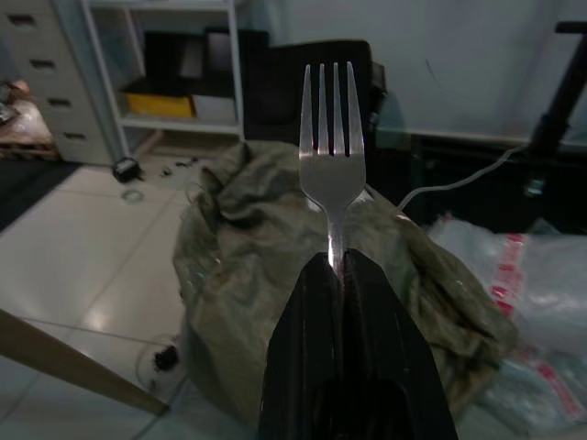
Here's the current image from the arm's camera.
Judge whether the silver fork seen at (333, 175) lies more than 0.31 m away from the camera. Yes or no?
No.
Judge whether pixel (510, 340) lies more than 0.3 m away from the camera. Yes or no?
Yes.
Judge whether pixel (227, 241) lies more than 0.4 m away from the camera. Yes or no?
Yes.
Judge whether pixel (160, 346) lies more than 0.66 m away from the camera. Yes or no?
Yes.
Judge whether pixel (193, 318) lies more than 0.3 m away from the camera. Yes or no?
Yes.
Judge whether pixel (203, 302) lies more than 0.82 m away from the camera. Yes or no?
No.
